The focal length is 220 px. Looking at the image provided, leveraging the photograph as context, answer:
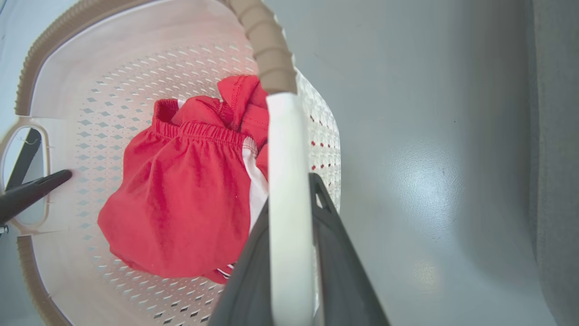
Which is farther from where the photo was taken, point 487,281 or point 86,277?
point 86,277

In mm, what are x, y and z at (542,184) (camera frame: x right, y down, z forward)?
(177, 17, 148)

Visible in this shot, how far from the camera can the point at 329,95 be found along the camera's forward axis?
0.709 feet

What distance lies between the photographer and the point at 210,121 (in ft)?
0.615

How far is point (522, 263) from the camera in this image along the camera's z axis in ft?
0.502

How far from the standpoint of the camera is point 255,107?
18.4 cm

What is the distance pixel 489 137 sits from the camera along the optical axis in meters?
0.164

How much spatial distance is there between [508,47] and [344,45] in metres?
0.126

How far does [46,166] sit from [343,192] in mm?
287

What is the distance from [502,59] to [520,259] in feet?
0.490

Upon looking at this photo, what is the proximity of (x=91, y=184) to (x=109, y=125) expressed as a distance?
66 millimetres

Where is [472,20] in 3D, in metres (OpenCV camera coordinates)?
(0.143, -0.111, 0.169)

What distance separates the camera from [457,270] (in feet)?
0.558

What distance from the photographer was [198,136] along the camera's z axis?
0.588 ft

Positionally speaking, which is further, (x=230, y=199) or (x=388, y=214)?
(x=388, y=214)

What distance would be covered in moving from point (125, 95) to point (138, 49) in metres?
0.069

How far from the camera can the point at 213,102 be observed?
199 mm

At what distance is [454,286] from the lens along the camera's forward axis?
0.171m

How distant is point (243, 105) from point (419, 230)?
0.588 ft

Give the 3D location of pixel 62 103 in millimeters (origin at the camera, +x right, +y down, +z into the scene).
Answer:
(-215, -53, 195)
